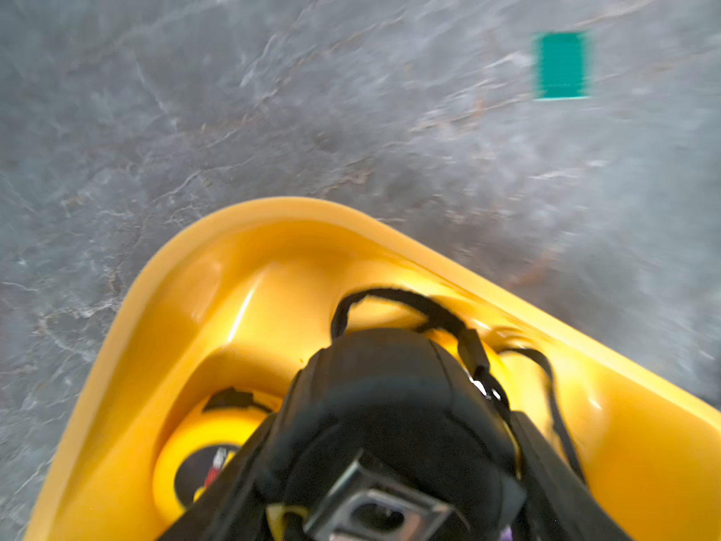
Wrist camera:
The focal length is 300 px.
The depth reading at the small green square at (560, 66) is 0.147 m.
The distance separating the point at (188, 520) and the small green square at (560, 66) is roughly 0.214 m.
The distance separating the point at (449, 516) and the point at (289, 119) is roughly 0.149 m.
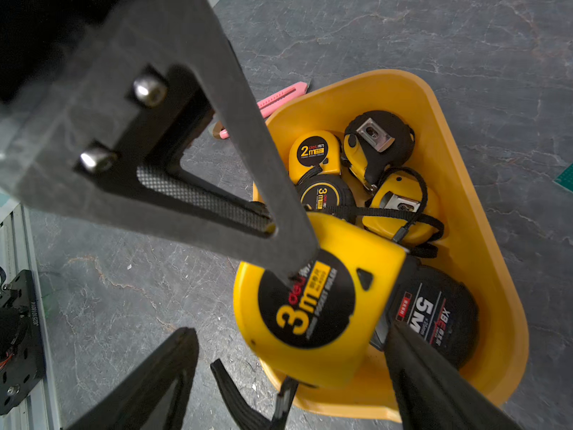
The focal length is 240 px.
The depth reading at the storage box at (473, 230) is 0.152 m.
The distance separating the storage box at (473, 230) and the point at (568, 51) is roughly 0.231 m.
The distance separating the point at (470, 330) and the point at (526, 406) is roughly 0.067 m.
